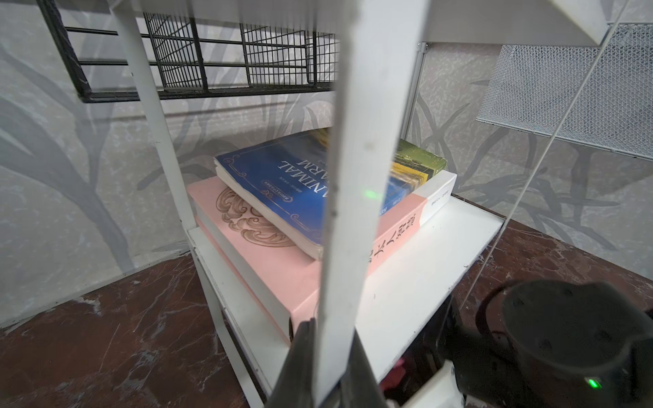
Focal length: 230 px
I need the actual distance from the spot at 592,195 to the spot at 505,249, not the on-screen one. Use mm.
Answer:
Close to 259 millimeters.
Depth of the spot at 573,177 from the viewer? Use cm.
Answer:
Roughly 55.0 centimeters.
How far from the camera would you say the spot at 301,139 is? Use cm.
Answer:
Depth: 27.0 centimeters.
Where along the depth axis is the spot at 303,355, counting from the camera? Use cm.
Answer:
That's 7.0 centimeters.
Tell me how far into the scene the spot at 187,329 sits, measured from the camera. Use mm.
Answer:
Close to 323 millimeters.
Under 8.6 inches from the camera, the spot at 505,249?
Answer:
No
